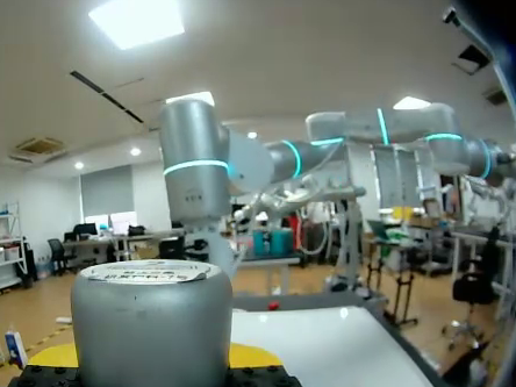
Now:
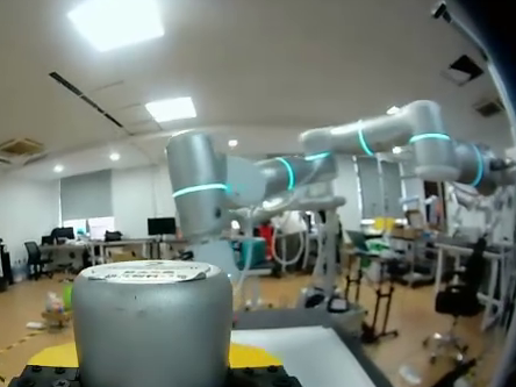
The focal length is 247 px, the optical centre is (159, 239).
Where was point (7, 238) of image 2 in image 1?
[30, 236]
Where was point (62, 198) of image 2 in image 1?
[83, 194]
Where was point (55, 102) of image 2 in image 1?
[75, 101]
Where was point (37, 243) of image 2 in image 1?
[60, 240]
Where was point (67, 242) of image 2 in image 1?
[91, 238]
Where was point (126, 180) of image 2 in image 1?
[147, 175]
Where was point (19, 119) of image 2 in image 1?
[39, 118]
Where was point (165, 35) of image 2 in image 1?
[184, 32]
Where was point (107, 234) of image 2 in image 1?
[130, 228]
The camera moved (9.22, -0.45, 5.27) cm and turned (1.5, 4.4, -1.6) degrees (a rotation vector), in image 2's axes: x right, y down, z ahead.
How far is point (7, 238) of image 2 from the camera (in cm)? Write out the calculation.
Match in image 1: (30, 236)
Lens distortion: too large to triangulate
Depth ≈ 453.5 cm
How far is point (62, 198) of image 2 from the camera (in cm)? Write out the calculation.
Match in image 1: (83, 194)
Lens distortion: too large to triangulate
Depth ≈ 559.4 cm
